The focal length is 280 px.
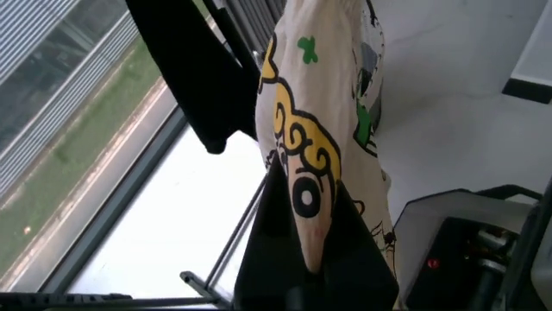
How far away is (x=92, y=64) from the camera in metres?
1.232

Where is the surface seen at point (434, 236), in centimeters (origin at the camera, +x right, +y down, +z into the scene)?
(44.6, 21.8, 78.2)

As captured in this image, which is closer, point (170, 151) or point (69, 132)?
point (69, 132)

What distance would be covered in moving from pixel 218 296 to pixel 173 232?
0.387 m

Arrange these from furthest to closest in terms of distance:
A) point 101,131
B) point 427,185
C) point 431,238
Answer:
1. point 101,131
2. point 427,185
3. point 431,238

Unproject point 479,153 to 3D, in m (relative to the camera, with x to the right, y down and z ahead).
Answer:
(0.779, -0.018, 1.064)

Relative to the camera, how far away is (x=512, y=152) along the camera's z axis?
1025 millimetres

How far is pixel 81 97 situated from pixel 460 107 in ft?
5.374

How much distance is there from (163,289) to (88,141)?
2.560 ft

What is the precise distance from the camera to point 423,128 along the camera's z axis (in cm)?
118.6

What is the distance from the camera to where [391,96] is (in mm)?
1308

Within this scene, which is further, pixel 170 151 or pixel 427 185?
pixel 170 151

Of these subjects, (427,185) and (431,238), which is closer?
(431,238)

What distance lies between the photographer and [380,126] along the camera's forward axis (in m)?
1.258

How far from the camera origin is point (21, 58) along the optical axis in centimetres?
103.7

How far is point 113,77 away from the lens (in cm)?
132.2

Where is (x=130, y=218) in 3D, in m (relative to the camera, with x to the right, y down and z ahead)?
(-0.755, 0.316, 1.476)

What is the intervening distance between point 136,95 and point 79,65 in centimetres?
29.3

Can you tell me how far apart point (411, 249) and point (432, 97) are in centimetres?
75.6

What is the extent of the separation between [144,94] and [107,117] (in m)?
0.220

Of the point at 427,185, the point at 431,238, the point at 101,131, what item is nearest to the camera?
the point at 431,238

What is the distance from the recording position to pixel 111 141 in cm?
143.1

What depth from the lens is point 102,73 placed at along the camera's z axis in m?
1.276
